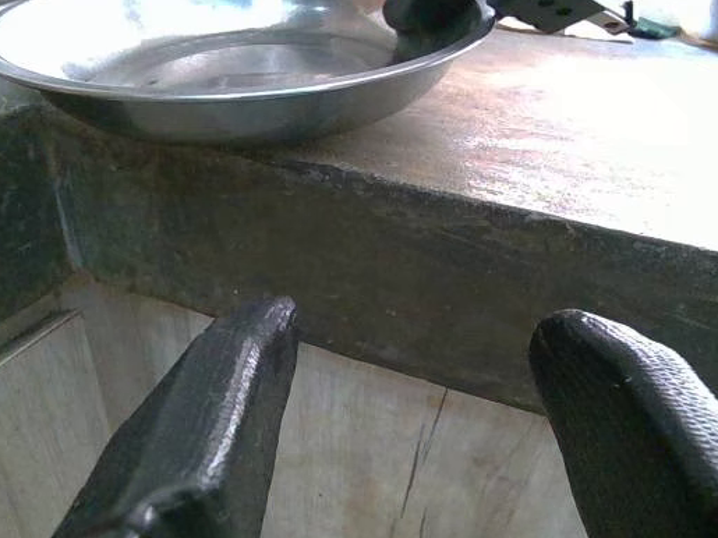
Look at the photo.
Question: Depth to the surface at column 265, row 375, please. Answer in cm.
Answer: 7.7 cm

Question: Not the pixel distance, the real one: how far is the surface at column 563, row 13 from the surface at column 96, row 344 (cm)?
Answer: 25.5 cm

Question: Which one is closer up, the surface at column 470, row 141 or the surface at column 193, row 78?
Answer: The surface at column 470, row 141

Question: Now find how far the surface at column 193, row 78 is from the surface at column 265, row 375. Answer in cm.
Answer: 22.6 cm

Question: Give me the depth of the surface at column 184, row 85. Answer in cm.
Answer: 26.4 cm

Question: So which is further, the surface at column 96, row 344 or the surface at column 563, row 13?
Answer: The surface at column 96, row 344

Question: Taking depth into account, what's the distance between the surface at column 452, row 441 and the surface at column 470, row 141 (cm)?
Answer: 13.5 cm

